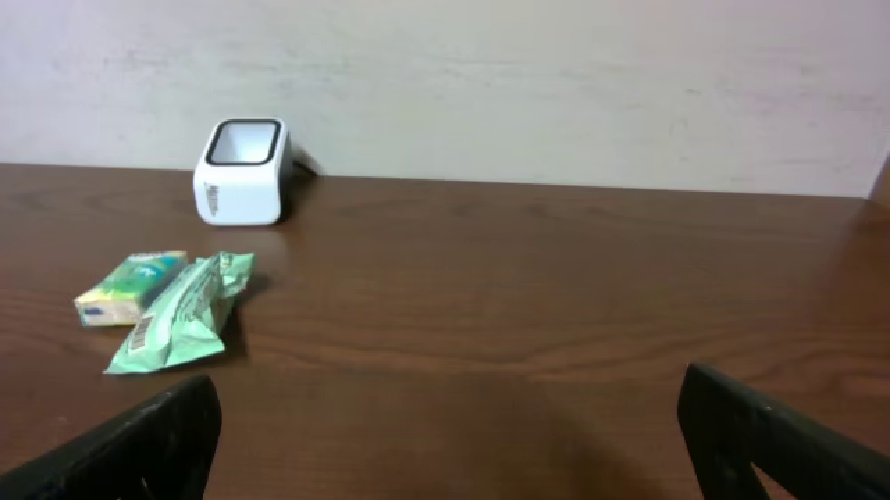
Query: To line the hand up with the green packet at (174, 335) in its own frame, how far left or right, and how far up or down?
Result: It's 17.8 centimeters left and 10.5 centimeters down in the gripper's frame.
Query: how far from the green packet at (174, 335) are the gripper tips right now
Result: Close to 27.0 centimeters.
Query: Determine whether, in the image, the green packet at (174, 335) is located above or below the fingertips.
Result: In the image, the green packet at (174, 335) is above the fingertips.
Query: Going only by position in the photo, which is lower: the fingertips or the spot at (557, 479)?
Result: In the photo, the spot at (557, 479) appears lower than the fingertips.
